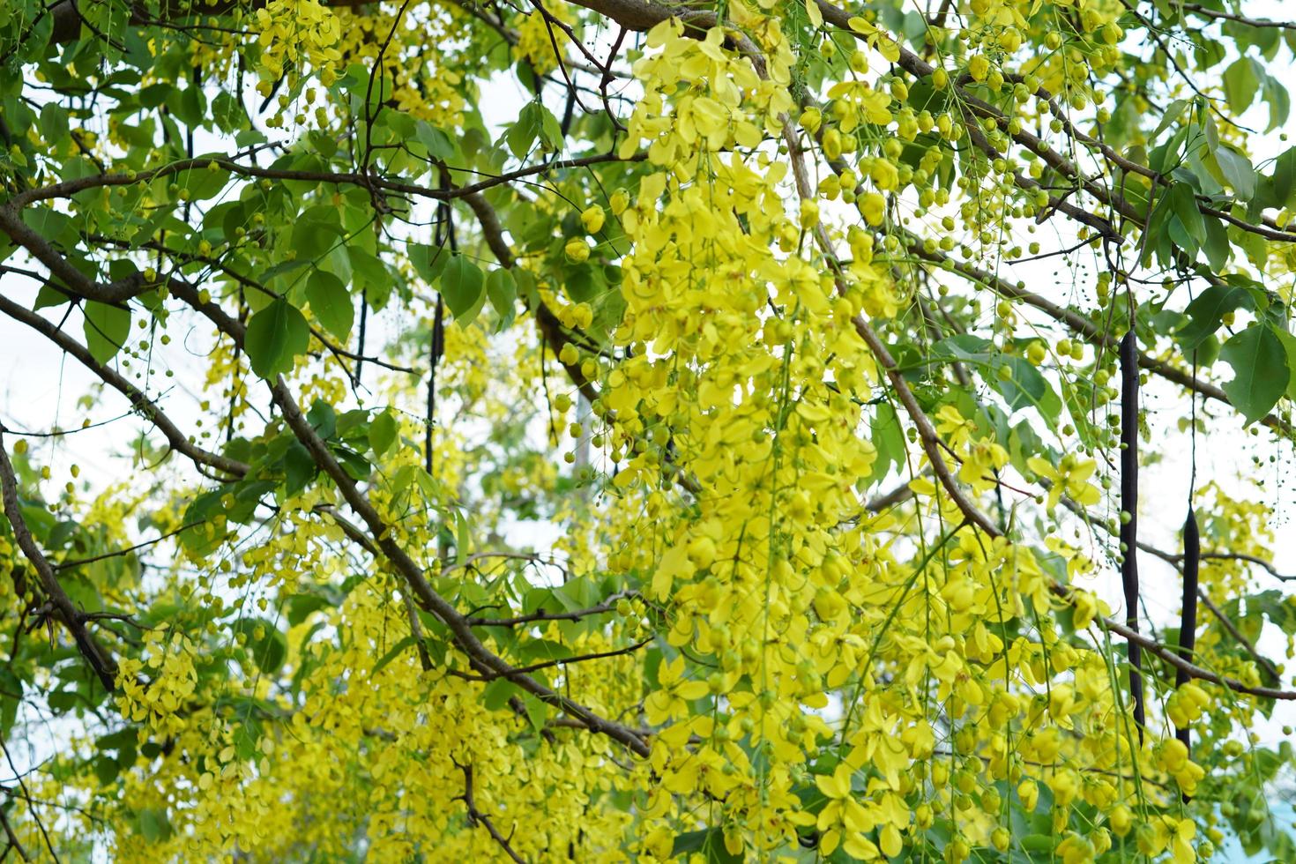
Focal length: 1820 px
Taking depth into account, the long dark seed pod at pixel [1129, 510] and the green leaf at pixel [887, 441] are 0.41 m apart.
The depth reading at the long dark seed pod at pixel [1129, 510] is 1.70 m.
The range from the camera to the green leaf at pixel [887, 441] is 2.07 m.
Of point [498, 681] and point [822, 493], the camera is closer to point [822, 493].
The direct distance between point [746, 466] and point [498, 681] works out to 0.99 m.
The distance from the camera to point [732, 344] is 1.47 m.
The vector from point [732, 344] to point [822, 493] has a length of 0.14 m.
